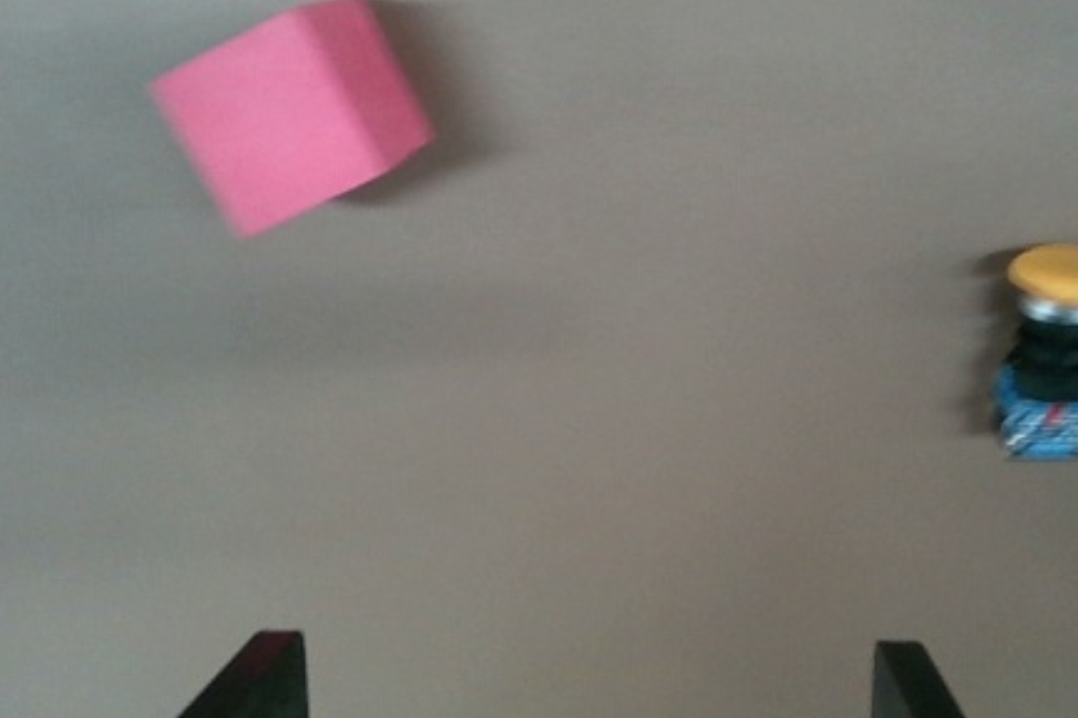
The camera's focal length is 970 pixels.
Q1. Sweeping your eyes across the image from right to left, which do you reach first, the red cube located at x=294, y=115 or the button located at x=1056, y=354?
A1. the button

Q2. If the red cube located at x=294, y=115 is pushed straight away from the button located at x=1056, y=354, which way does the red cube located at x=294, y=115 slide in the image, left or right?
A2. left

